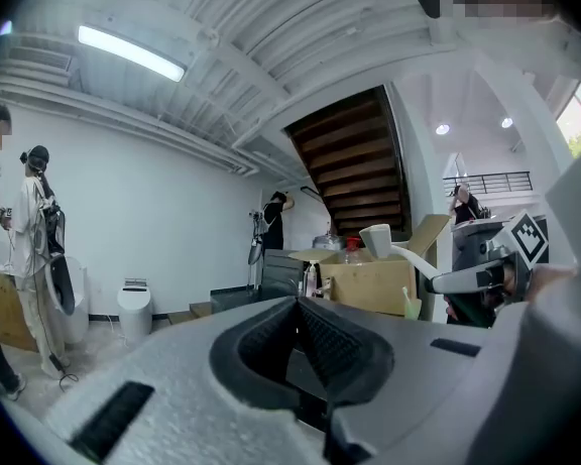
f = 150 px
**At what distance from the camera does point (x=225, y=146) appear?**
2.33 meters

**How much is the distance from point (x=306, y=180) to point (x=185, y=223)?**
2.61 meters

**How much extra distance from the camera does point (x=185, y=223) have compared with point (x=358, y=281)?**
1.29 meters

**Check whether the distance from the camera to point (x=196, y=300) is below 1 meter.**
no

